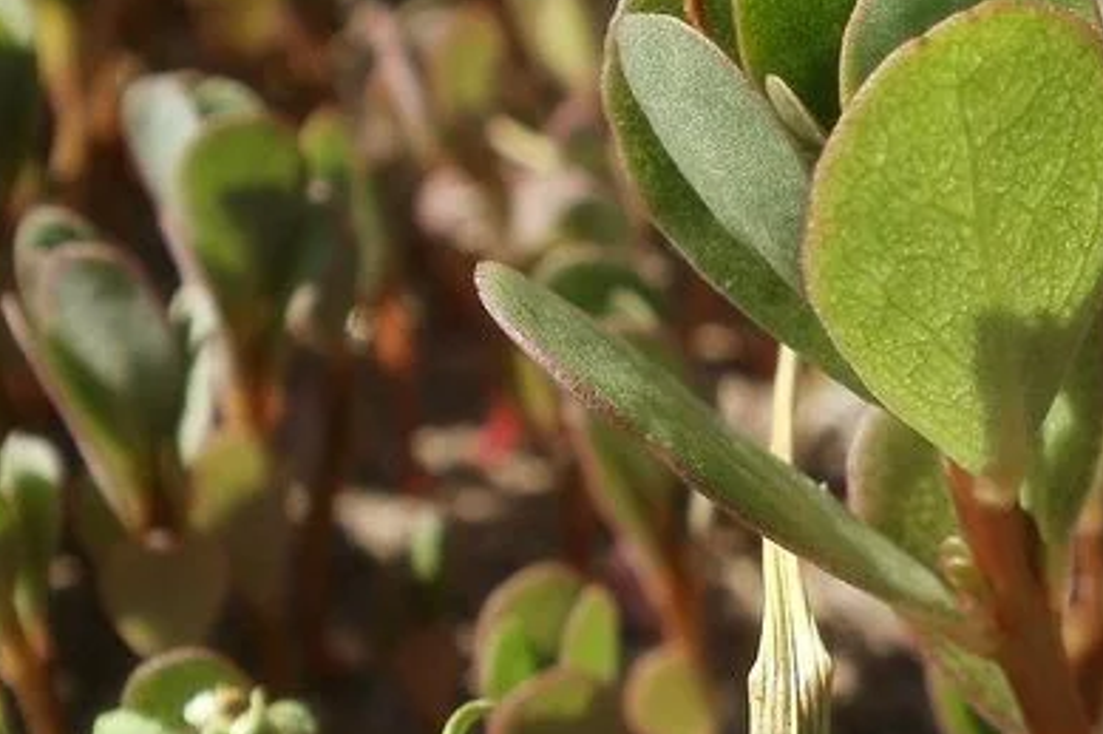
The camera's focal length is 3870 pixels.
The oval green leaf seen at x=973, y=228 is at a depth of 128 mm.
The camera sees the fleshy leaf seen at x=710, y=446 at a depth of 133 mm.
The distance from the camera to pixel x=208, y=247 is 169 mm.
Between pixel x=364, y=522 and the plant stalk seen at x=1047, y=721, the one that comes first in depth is the plant stalk seen at x=1047, y=721.
